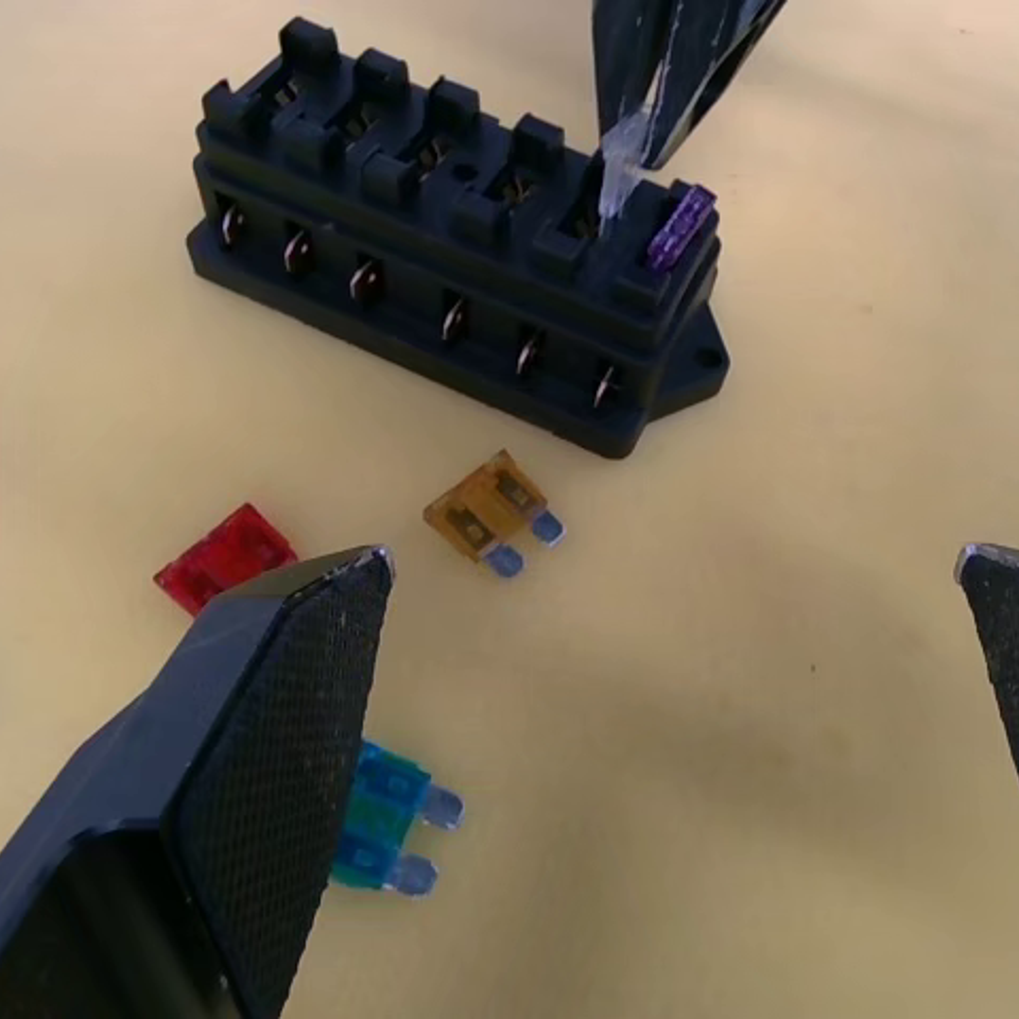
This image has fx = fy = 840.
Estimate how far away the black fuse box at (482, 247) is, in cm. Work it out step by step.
Physical span ~ 11.1 cm
Endpoints: (202, 122), (727, 357)
Span in pixels = sqrt((727 - 202)**2 + (357 - 122)**2) = 575 px
Distance = focal length * physical span / span in pixels = 840 * 11.1 / 575 = 16.2 cm
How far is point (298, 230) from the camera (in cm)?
16.4
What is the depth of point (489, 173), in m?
0.159
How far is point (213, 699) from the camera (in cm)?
6.4
